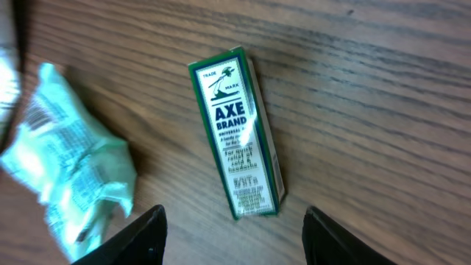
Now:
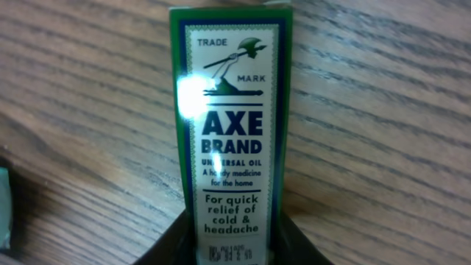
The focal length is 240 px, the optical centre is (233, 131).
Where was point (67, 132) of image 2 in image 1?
[165, 118]
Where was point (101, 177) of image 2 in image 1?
[183, 147]
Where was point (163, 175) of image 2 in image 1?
hidden
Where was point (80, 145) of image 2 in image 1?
[172, 126]
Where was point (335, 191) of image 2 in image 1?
[338, 155]
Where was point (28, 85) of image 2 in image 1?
[144, 89]
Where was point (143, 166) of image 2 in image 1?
hidden
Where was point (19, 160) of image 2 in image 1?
[133, 137]
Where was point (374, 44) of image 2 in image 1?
[359, 58]
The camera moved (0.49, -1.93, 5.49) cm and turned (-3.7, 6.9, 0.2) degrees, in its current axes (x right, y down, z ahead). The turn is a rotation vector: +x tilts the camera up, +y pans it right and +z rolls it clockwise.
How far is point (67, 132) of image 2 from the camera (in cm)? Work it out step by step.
Same point in image 1: (165, 118)
Lens distortion: small
Corrected for the turn = (165, 118) rotated by (3.7, -6.9, -0.2) degrees = (132, 102)
Disparity in x = 132 - 67 = 65 px
Pixels from centre = 132 - 233 = -101 px
Depth = (focal length × move right - pixels from centre × move ahead) / disparity = (240 × 0.49 - (-101) × 5.49) / 65 = (117.6 - (-554.49)) / 65 = 672.09 / 65 = 10.3 cm
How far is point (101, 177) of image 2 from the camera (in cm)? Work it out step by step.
Same point in image 1: (183, 147)
Lens distortion: small
Corrected for the turn = (183, 147) rotated by (3.7, -6.9, -0.2) degrees = (152, 132)
Disparity in x = 152 - 101 = 51 px
Pixels from centre = 152 - 233 = -81 px
Depth = (focal length × move right - pixels from centre × move ahead) / disparity = (240 × 0.49 - (-81) × 5.49) / 51 = (117.6 - (-444.69)) / 51 = 562.29 / 51 = 11.0 cm
